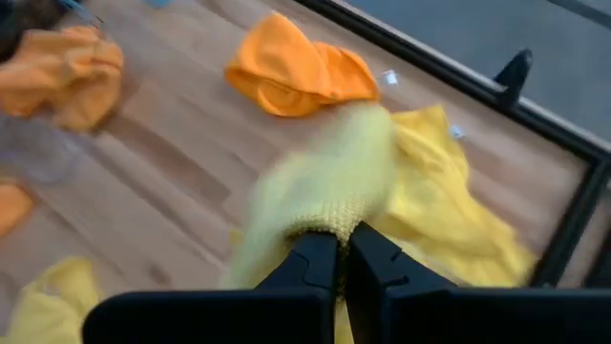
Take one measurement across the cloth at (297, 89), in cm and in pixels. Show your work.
Physical span ≈ 12.8 cm
Endpoints: (284, 115), (322, 43)
Span in the image = √((322 - 284)² + (115 - 43)²) = 81 px
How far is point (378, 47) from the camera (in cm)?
49.9
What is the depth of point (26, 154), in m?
0.482
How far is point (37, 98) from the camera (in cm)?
46.6
